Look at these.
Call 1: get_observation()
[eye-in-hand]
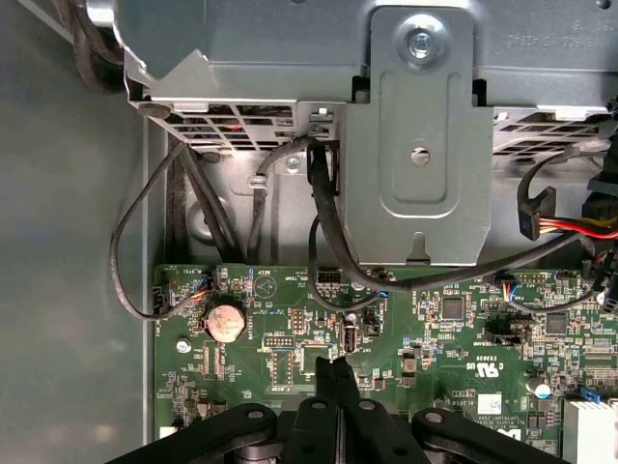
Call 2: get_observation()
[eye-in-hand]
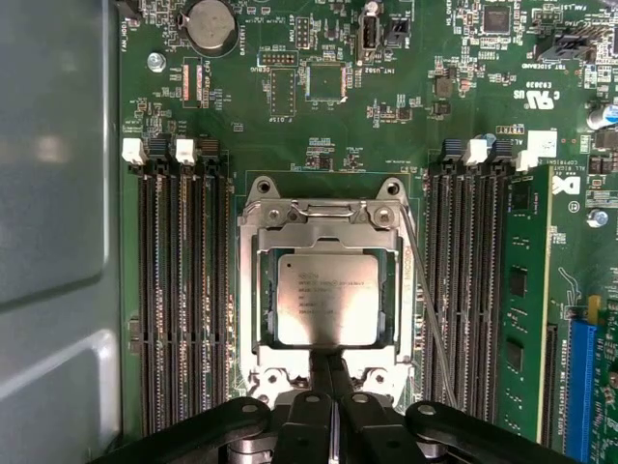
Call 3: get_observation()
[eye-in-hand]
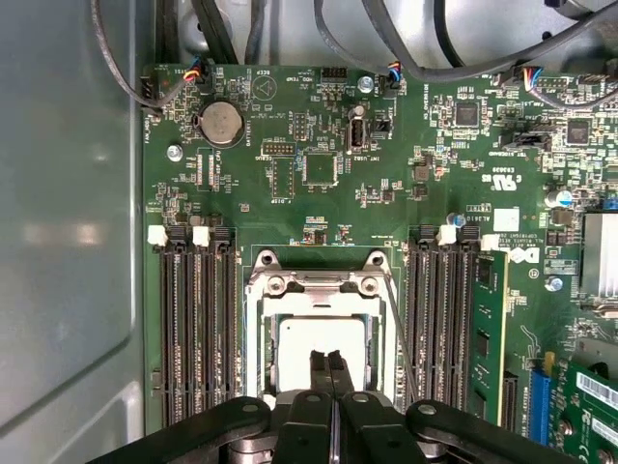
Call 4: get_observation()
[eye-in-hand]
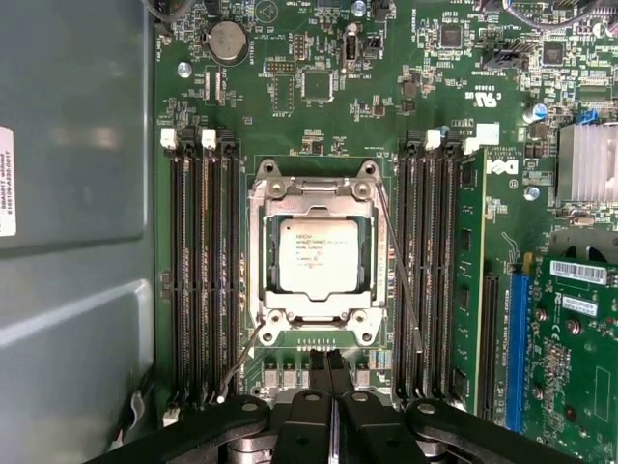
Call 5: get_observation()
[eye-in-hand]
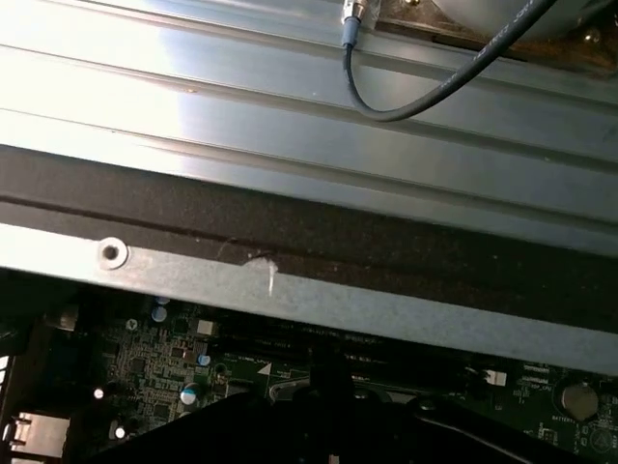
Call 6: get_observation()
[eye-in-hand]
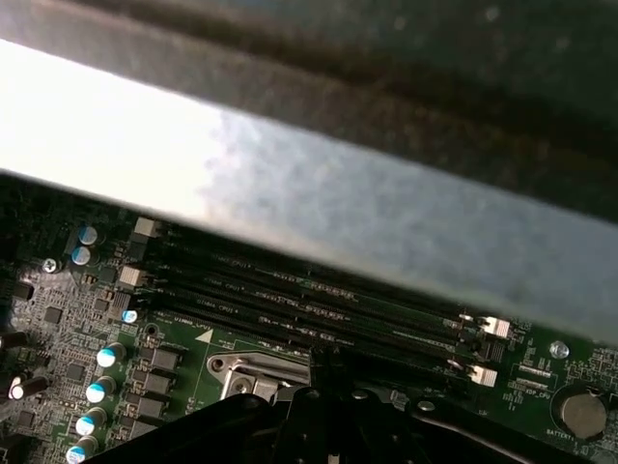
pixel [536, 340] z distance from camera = 17.4 centimetres.
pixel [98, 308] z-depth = 16.8 centimetres.
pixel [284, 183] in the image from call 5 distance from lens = 24.3 centimetres.
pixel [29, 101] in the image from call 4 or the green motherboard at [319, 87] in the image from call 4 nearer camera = Pixel [29, 101] in the image from call 4.
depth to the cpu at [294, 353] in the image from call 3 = 19.1 centimetres.
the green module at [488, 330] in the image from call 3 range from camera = 17.9 centimetres.
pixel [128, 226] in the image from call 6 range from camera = 17.1 centimetres.
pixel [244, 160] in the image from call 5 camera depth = 24.3 centimetres.
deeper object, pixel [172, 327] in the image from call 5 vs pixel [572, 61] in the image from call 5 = Pixel [572, 61] in the image from call 5.
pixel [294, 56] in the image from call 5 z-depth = 24.8 centimetres.
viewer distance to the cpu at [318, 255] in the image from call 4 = 20.9 centimetres.
